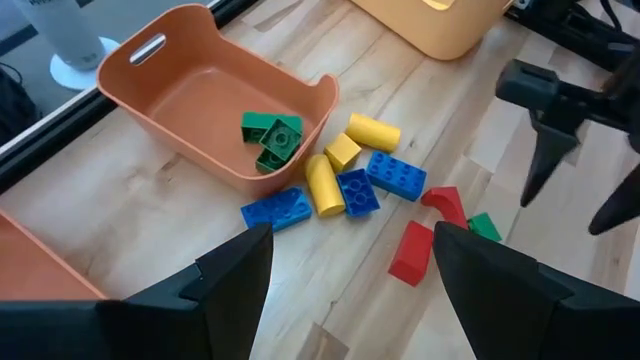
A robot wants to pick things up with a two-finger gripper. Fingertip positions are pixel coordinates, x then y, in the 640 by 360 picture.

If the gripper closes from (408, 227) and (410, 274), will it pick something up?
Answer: No

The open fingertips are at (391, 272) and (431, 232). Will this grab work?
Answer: No

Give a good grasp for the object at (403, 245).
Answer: [[387, 240], [433, 258]]

